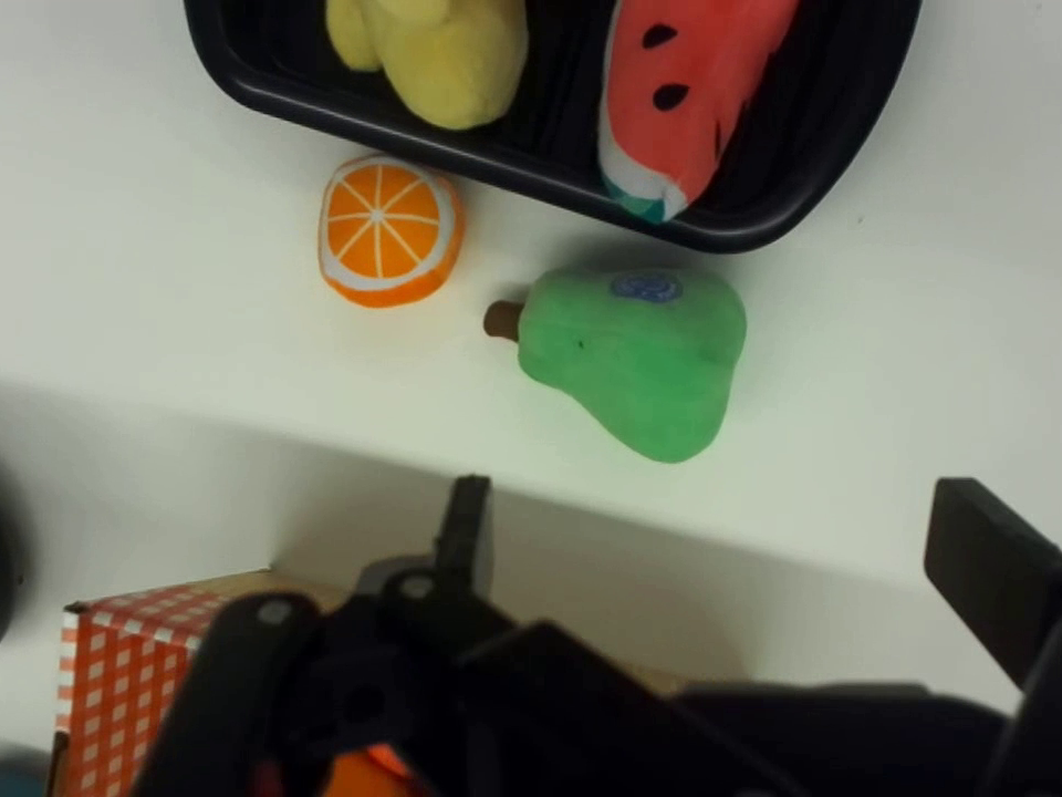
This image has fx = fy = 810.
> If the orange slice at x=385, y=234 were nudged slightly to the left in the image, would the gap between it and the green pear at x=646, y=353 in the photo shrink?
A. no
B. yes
A.
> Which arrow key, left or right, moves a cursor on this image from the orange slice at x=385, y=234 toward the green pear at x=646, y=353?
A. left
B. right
B.
